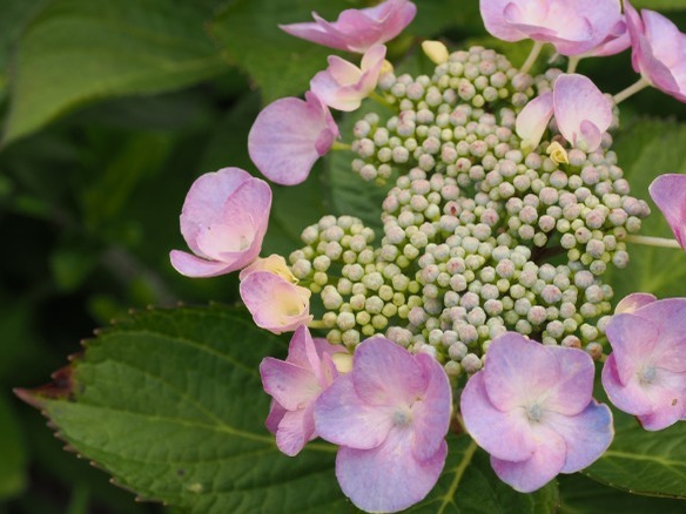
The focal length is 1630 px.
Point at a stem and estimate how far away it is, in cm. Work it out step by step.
Position in the image: (653, 241)
Edge pixels: (625, 237), (681, 247)
Size in pixels = √((681 − 625)² + (247 − 237)²) = 57 px
Physical size ≈ 1.2 cm
Depth = focal length × physical size / size in pixels = 1630 × 1.2 / 57 = 34.3 cm
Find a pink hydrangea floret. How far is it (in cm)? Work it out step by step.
Position in the image: (536, 411)
Edge pixels: (491, 343), (573, 472)
Size in pixels = √((573 − 491)² + (472 − 343)²) = 153 px
Physical size ≈ 2.9 cm
Depth = focal length × physical size / size in pixels = 1630 × 2.9 / 153 = 30.9 cm
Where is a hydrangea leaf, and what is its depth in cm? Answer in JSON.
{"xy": [685, 159], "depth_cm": 40.3}
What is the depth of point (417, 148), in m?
0.351
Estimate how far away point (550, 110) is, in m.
0.339
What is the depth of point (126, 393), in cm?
37.0
